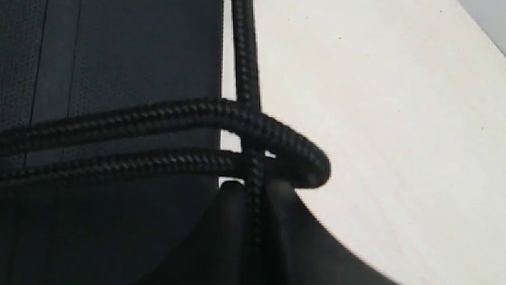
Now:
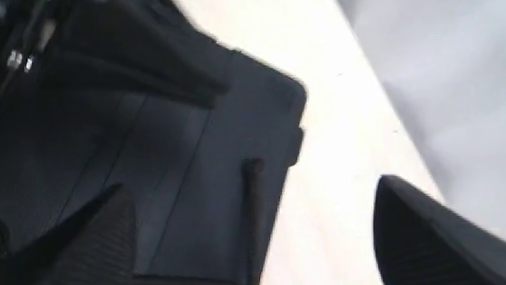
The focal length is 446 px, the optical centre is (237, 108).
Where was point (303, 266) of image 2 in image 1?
[281, 88]
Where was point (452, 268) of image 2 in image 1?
on the gripper
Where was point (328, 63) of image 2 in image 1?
out of view
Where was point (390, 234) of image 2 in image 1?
on the gripper
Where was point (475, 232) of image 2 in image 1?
on the gripper
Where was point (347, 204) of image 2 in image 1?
[320, 7]
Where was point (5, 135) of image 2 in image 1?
out of view
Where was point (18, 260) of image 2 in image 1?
on the gripper
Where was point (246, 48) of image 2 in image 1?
out of view
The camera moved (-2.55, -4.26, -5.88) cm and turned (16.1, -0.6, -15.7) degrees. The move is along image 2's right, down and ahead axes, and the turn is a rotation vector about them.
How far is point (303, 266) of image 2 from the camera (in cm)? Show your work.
Match in image 1: (281, 88)
Lens distortion: small
Corrected for the turn = (281, 88) rotated by (-16.1, 0.6, 15.7) degrees = (273, 228)
Shift in y = 228 − 266 = -38 px
Pixels from centre = 228 − 108 = 120 px
Depth = (focal length × move down − pixels from centre × move ahead) / shift = (446 × (-4.26) − 120 × (-5.88)) / (-38) = (-1899.96 − (-705.6)) / (-38) = -1194.36 / (-38) = 31.4 cm
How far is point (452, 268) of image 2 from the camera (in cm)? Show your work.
Match in image 1: it moves with the camera, so can't triangulate
Estimated depth ≈ 8.6 cm
